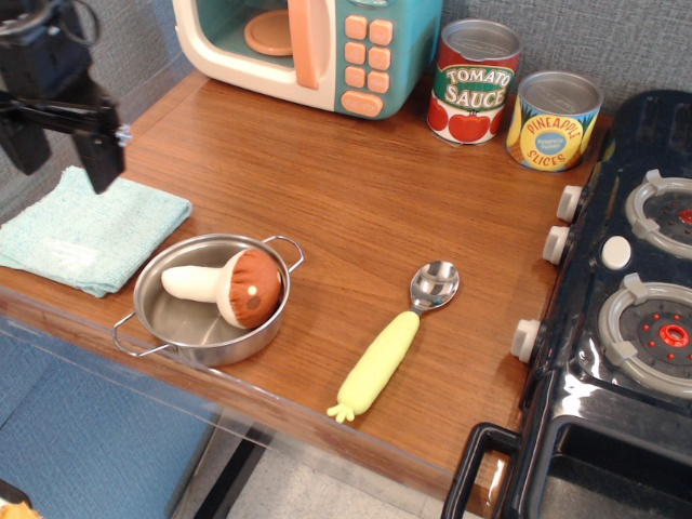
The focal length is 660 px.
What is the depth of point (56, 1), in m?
0.361
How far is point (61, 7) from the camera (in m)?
0.364
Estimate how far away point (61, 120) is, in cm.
39.0
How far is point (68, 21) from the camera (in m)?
0.372
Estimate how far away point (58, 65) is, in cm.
37.3
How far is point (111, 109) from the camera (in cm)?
37.0
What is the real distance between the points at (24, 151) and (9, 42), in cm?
8.9
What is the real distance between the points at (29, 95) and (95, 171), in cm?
5.4
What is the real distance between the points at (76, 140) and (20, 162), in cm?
6.5
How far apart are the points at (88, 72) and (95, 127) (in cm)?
3.8
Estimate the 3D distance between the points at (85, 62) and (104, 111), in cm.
4.8
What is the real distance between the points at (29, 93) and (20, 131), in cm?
5.5
